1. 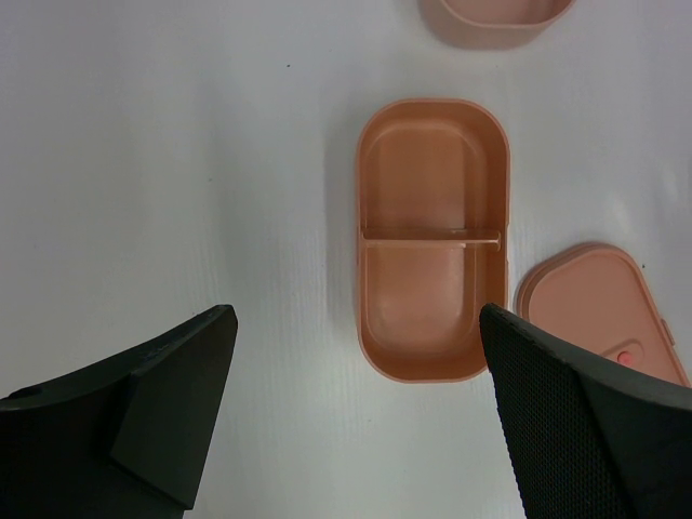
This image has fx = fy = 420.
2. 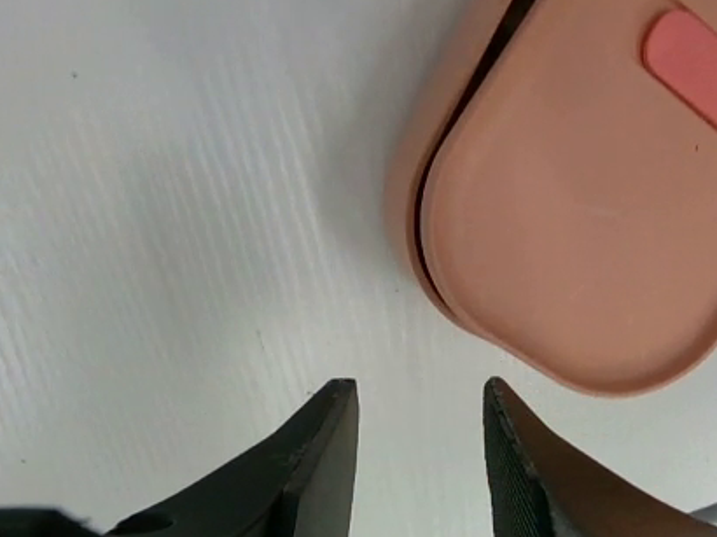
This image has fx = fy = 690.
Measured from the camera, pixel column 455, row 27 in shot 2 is 21.6 cm away.
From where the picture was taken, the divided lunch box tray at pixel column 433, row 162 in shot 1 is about 31.3 cm away.
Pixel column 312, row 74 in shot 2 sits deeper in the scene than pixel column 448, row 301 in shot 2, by 2.8 cm.
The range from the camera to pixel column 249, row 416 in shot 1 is 32.5 cm.
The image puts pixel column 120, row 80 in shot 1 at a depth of 30.1 cm.
